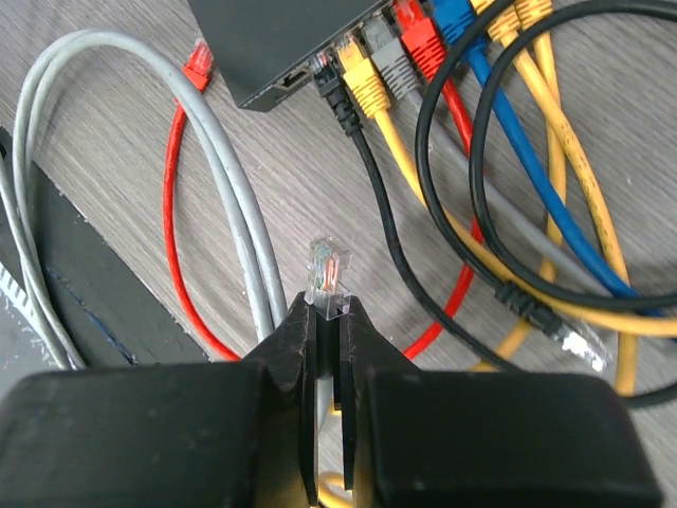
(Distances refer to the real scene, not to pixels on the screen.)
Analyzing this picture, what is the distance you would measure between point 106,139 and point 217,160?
0.526ft

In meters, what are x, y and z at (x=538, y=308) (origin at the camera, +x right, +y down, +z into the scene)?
(0.074, 0.021, 0.154)

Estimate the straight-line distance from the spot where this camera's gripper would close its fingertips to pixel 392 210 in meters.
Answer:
0.071

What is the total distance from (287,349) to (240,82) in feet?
0.481

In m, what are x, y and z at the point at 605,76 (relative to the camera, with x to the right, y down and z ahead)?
(0.102, -0.068, 0.157)

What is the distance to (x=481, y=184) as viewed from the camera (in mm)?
153

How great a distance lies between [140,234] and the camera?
0.901ft

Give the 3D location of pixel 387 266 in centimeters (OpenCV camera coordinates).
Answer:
(2.4, 0.6, 20.9)

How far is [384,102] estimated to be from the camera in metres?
0.177

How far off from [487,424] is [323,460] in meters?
0.244

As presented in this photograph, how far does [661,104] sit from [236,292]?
223 millimetres

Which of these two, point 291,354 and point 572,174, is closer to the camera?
point 291,354

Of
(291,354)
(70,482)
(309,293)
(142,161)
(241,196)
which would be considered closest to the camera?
(70,482)

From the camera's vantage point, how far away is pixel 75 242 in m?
0.303

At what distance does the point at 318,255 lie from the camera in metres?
0.123

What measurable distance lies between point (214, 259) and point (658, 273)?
0.223 meters

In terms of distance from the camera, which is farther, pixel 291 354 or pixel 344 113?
pixel 344 113

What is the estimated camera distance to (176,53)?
9.15 inches

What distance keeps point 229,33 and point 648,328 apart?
0.210 m

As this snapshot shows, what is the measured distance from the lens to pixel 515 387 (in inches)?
1.30

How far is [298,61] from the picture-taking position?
17.9 centimetres

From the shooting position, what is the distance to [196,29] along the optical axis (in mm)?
224

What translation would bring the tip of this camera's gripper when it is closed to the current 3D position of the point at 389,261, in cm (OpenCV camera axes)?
(2.8, -1.4, 5.9)

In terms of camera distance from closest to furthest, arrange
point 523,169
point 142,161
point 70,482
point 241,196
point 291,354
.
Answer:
point 70,482 → point 291,354 → point 241,196 → point 523,169 → point 142,161

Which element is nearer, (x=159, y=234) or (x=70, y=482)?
(x=70, y=482)

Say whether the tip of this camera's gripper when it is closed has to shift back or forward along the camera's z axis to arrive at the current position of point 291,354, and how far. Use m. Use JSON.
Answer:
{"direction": "back", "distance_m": 0.060}

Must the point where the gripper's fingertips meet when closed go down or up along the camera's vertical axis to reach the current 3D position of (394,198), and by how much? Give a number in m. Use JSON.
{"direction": "up", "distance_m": 0.045}
